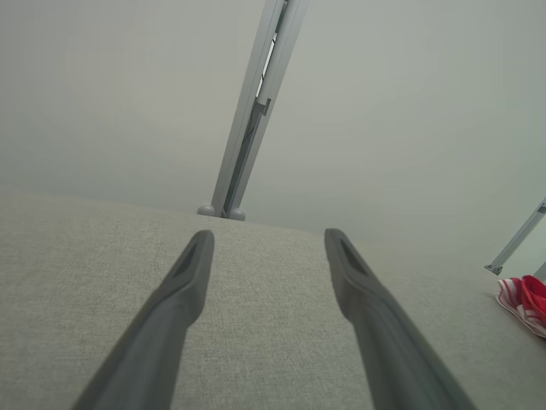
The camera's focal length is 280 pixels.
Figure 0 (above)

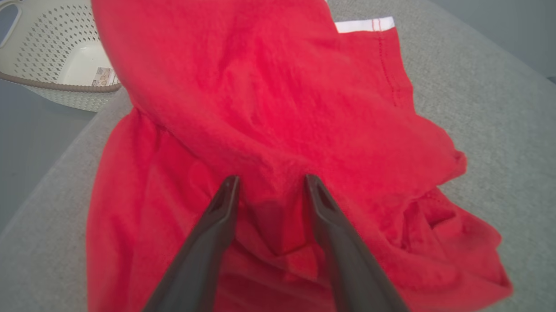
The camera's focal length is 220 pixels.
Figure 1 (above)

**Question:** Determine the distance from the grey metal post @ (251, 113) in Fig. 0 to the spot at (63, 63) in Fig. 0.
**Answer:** Roughly 33 cm.

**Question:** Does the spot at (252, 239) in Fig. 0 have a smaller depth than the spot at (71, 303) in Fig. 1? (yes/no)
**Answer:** No.

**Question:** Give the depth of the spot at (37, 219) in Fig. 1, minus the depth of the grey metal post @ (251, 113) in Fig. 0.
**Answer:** -47 cm.

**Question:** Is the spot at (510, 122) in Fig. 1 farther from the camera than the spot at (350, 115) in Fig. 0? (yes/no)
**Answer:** No.

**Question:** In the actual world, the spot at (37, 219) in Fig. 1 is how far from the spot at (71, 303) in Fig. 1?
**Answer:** Roughly 5 cm.

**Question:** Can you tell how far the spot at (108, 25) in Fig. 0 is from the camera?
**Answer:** Roughly 45 cm.

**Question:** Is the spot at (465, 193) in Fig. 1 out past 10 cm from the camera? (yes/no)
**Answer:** Yes.

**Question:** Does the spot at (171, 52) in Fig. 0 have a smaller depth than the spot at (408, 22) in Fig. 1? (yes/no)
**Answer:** No.

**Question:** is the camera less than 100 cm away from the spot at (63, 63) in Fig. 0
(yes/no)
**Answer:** Yes.

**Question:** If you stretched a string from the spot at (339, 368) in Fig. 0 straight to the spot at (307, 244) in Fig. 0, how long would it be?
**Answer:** Roughly 19 cm.

